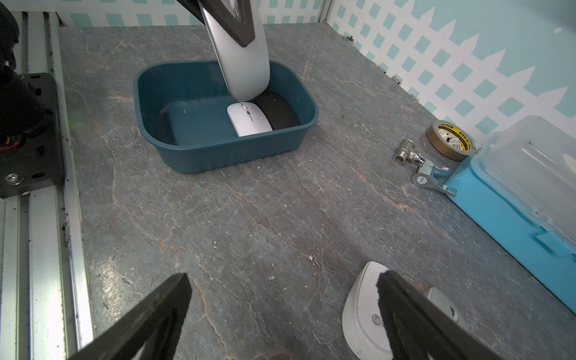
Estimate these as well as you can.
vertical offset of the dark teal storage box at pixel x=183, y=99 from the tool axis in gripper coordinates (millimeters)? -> Move the gripper 41mm up.
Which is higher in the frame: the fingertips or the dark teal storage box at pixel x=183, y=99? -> In the frame, the dark teal storage box at pixel x=183, y=99 appears higher than the fingertips.
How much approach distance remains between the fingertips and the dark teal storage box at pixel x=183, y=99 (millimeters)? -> Still 297mm.
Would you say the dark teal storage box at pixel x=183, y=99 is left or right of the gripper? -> Hmm, left.
